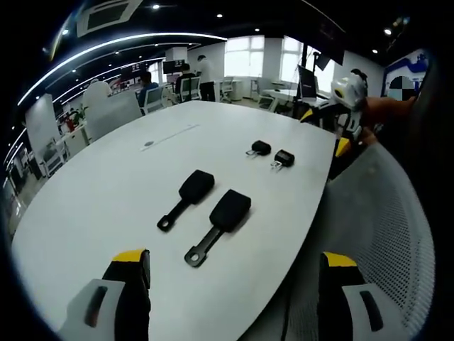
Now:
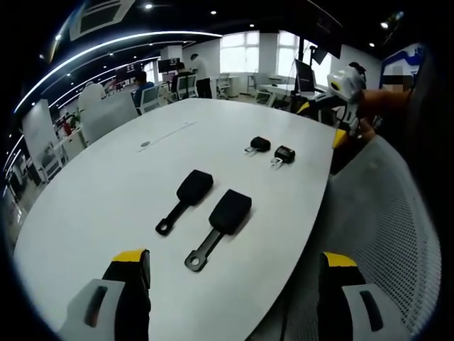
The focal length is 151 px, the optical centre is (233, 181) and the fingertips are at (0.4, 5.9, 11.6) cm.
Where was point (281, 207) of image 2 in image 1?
[280, 208]
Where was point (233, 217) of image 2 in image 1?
[232, 215]
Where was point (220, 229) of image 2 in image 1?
[219, 226]
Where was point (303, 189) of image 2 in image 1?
[301, 192]
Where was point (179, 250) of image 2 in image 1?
[179, 246]
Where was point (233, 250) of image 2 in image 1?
[232, 247]
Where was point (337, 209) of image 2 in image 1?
[334, 211]
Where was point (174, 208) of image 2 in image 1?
[176, 206]
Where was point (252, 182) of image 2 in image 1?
[252, 184]
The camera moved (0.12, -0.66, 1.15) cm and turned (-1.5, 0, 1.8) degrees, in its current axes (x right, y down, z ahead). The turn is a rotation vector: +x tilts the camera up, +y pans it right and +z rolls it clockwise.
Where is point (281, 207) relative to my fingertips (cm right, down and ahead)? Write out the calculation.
Same point in image 1: (280, 208)
Lens distortion: small
With the camera's turn undone = (280, 208) rotated by (1.5, 0, -1.8) degrees = (281, 202)
Parallax in y = 202 - 207 = -5 px, too small to triangulate
Estimated depth ≈ 28.4 cm
Right of the camera ≈ 9.5 cm
Down from the camera ≈ 5.1 cm
From the fingertips = (right, down, depth) - fingertips = (9.5, 5.1, 28.4) - (0.4, 5.9, 11.6) = (9.1, -0.8, 16.8) cm
Would the fingertips close on that exact spot? no
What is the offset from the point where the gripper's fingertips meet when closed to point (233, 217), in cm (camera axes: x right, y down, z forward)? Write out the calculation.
Same point in image 1: (232, 215)
Lens distortion: small
With the camera's turn undone = (232, 215) rotated by (1.5, 0, -1.8) degrees = (233, 211)
Parallax in y = 211 - 217 = -6 px, too small to triangulate
Estimated depth ≈ 24.0 cm
Right of the camera ≈ -0.1 cm
Down from the camera ≈ 5.9 cm
From the fingertips = (right, down, depth) - fingertips = (-0.1, 5.9, 24.0) - (0.4, 5.9, 11.6) = (-0.5, 0.0, 12.4) cm
Would the fingertips close on that exact spot? no
